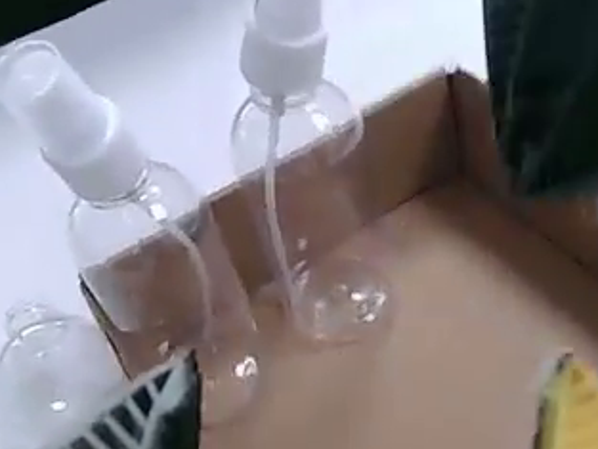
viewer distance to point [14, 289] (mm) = 299
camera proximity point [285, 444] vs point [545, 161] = point [545, 161]
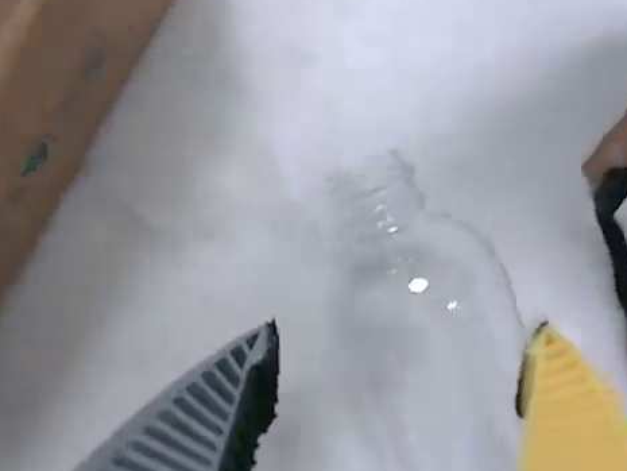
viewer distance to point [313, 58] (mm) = 154
